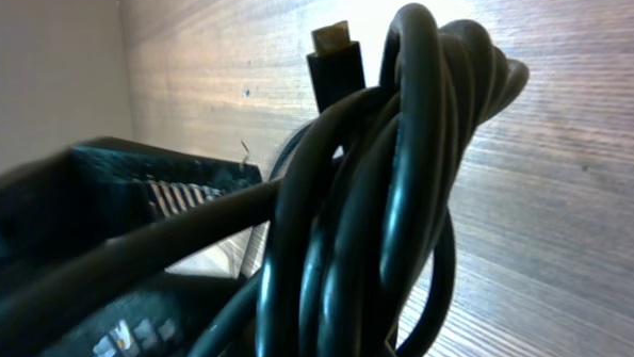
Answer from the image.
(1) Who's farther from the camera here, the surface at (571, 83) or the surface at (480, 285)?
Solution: surface at (480, 285)
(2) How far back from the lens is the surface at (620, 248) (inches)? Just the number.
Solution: 7.2
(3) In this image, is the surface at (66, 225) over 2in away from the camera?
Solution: yes
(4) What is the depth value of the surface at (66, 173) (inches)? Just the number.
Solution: 5.5
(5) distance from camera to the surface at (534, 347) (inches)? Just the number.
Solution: 8.8
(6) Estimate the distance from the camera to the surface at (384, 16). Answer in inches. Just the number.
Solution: 10.4
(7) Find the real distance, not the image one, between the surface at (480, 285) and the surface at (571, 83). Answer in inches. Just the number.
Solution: 5.5
